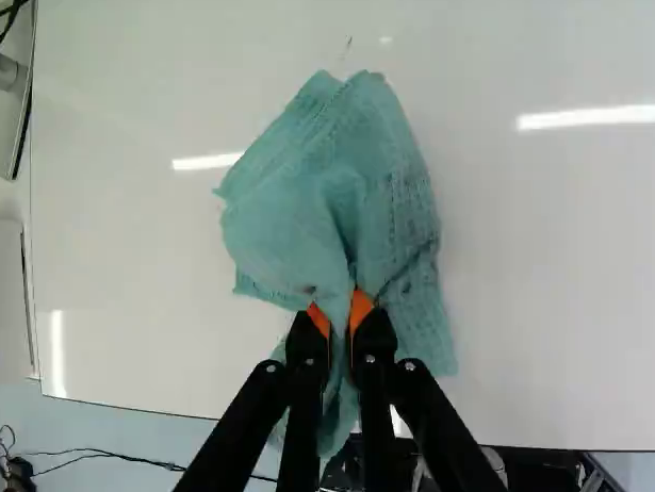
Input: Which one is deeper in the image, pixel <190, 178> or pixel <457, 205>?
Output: pixel <190, 178>
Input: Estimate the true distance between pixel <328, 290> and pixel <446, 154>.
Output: 14.3 centimetres
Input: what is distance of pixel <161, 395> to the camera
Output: 25.4 centimetres
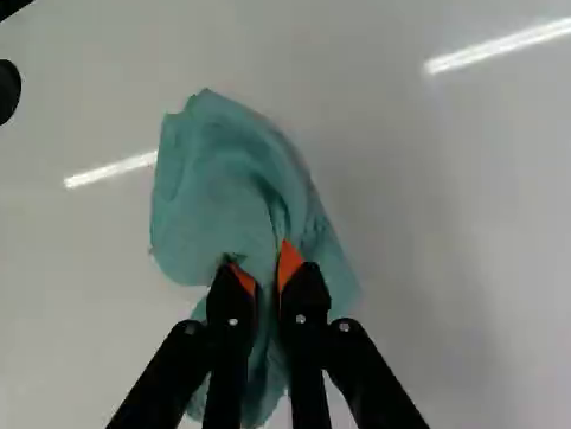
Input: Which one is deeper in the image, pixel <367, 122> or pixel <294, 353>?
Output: pixel <367, 122>
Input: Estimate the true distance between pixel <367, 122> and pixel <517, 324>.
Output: 19.3 centimetres
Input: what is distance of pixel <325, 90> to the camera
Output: 25.3 centimetres
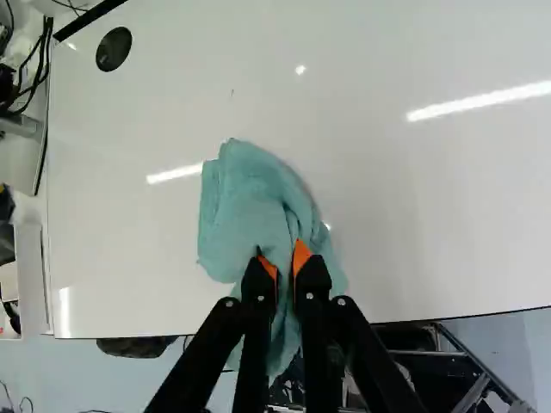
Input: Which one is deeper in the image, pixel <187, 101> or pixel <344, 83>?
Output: pixel <187, 101>
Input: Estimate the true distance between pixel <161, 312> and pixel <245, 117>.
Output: 30.5 centimetres
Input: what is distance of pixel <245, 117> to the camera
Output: 28.7 centimetres
